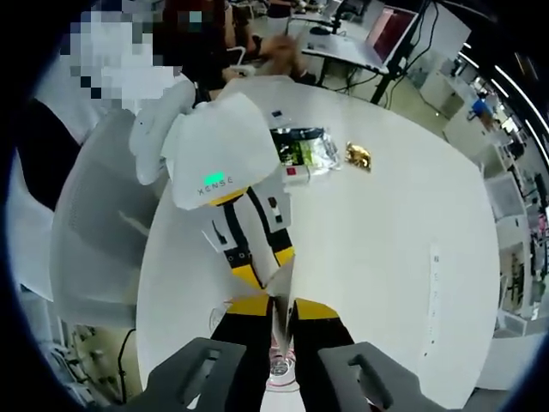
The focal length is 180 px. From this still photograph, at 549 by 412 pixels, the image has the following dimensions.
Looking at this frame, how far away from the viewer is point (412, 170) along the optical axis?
0.383m

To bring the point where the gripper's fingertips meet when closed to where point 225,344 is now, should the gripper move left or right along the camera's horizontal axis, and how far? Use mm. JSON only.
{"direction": "left", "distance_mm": 34}

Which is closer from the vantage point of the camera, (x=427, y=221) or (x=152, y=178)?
(x=152, y=178)

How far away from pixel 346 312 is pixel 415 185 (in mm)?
341

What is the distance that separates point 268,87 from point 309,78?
1.396m

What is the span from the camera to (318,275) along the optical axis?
0.274 m

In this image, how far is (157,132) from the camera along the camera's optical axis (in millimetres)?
67

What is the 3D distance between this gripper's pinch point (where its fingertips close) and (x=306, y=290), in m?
0.152

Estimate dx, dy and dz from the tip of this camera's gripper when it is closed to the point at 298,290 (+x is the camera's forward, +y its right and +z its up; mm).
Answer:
(136, 10, -62)

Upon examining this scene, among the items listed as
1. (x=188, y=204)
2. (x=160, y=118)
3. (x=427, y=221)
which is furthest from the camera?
(x=427, y=221)

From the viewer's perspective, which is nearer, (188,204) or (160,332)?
(188,204)

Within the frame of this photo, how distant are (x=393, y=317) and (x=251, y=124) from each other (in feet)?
1.202

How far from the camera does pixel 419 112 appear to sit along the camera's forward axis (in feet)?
6.166

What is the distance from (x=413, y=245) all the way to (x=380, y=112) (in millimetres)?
423

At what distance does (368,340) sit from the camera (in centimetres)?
23.9

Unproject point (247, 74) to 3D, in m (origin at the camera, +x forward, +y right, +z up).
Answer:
(0.751, -0.204, 0.755)

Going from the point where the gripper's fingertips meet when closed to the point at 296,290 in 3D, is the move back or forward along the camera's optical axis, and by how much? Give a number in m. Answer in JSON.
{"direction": "forward", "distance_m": 0.136}

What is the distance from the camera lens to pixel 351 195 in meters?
0.331

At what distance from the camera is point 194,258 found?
26.2 centimetres

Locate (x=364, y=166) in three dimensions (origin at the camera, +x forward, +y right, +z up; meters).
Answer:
(0.360, 0.171, 0.105)

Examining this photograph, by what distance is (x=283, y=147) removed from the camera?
348 mm

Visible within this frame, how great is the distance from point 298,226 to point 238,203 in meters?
0.106

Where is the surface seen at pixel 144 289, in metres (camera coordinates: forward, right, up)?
(0.228, -0.248, -0.133)

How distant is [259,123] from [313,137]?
0.991 feet

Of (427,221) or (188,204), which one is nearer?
(188,204)

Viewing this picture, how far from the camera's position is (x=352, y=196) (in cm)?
33.1

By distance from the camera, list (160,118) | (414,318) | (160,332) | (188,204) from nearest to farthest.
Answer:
1. (160,118)
2. (188,204)
3. (160,332)
4. (414,318)
